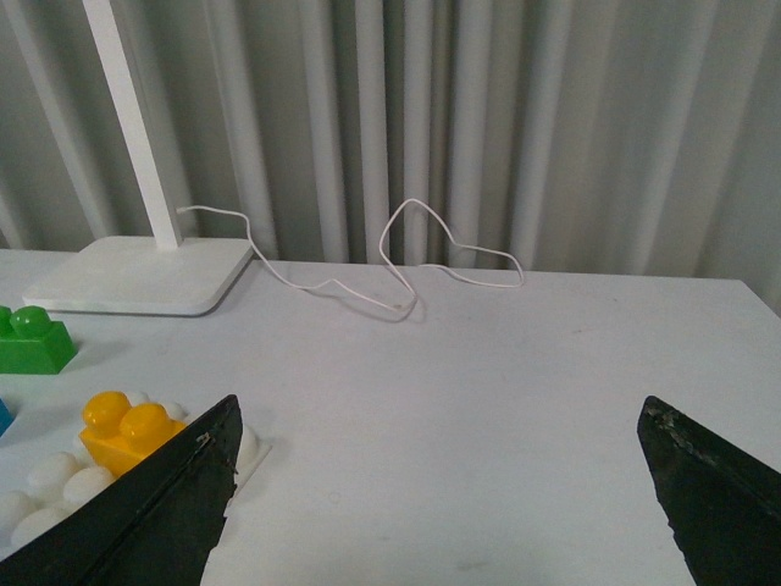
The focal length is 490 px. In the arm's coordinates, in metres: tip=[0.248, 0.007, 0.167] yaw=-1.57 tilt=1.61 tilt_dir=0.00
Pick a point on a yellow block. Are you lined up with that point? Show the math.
Yellow block: at (125, 430)
Where the gripper would land, going straight down: below the picture
Error right in the picture ≈ -0.163 m
Error up in the picture ≈ 0.130 m
Picture right, in the arm's axes = (cos(yaw), sin(yaw)) = (cos(-1.57), sin(-1.57)) = (0.001, -1.000)
Picture up, in the arm's axes = (-sin(yaw), cos(yaw)) = (1.000, 0.001)
Move = error right × picture right + error up × picture up = -0.163 × (0.001, -1.000) + 0.130 × (1.000, 0.001) = (0.130, 0.163) m
Goal = tip + move = (0.248, 0.007) + (0.130, 0.163) = (0.378, 0.170) m
Distance to move = √(0.130² + 0.163²) = 0.208 m
Lined up (within 0.02 m)? 0.208 ≥ 0.02, so no
